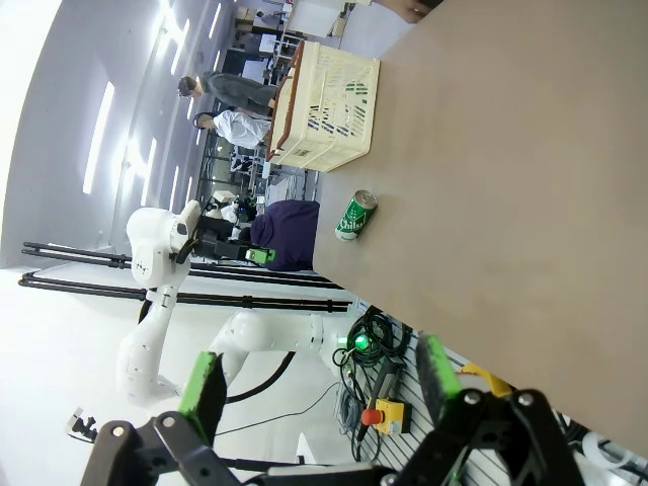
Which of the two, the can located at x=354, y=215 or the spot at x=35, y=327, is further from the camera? spot at x=35, y=327
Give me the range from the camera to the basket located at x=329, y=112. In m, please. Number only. 0.793
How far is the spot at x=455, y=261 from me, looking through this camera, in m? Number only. 0.482
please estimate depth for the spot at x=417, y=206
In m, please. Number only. 0.600
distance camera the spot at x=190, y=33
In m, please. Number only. 3.961
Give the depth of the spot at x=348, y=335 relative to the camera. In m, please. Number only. 1.001
